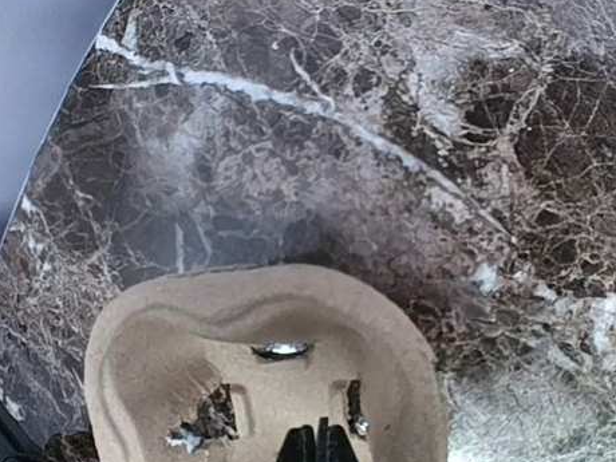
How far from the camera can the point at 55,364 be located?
0.185 metres

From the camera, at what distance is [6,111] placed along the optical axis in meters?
0.200

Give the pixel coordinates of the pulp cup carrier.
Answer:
(264, 348)

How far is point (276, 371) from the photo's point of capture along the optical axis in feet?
0.482

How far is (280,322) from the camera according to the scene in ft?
0.358

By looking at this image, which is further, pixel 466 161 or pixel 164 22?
pixel 164 22

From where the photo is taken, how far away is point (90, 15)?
0.640ft

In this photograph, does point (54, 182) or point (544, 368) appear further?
point (54, 182)

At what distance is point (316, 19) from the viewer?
149mm

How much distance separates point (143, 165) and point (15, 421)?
15.9cm

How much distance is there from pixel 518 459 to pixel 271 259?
10.9cm

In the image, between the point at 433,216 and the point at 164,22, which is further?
the point at 164,22

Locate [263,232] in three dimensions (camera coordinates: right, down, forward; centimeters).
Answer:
(-1.5, 0.0, 15.5)

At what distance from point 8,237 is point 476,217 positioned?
208 millimetres

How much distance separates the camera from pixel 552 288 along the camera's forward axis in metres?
0.128

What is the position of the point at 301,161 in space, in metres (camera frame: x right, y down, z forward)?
(-0.002, -0.023, 0.151)

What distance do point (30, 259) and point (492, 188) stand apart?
0.197 meters

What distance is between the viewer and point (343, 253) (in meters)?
0.147
